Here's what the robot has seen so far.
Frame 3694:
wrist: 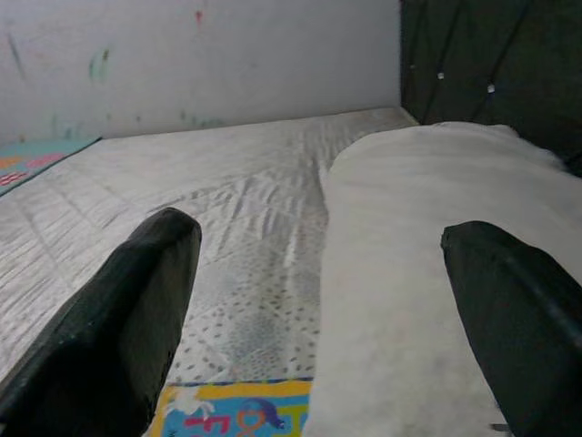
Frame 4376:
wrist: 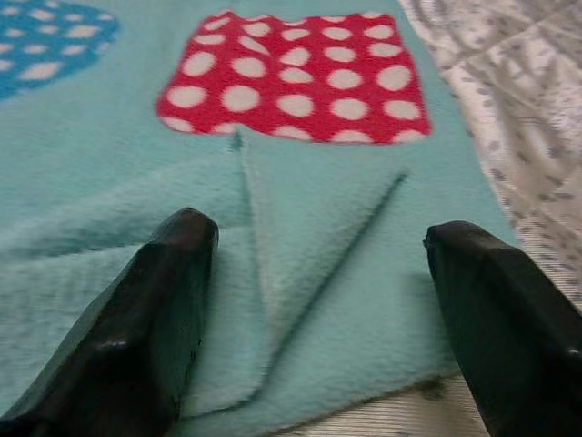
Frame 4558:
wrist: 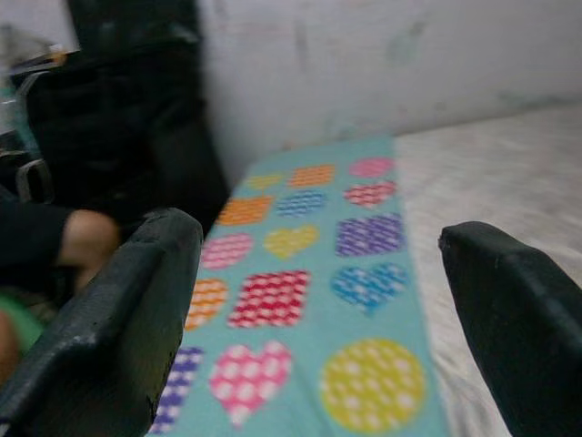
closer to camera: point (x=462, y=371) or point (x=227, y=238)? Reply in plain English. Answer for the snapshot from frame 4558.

Point (x=462, y=371), it seems.

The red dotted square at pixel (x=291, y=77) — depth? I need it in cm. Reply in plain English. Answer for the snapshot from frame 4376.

The camera is 20.9 cm from the red dotted square at pixel (x=291, y=77).

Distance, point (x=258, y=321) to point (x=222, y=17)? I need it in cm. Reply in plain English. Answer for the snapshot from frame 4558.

I get 96.0 cm.

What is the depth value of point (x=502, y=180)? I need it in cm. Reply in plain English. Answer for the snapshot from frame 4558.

Looks like 81.6 cm.

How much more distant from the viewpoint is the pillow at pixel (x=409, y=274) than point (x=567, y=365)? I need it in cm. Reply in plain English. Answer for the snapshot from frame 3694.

Depth difference is 25.2 cm.

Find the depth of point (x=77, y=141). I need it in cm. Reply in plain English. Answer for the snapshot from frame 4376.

Roughly 15.8 cm.

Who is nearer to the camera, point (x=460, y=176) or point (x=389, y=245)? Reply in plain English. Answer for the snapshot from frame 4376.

Should be point (x=389, y=245).

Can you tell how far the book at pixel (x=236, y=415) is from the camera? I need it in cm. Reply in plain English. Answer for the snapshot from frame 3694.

That's 36.6 cm.

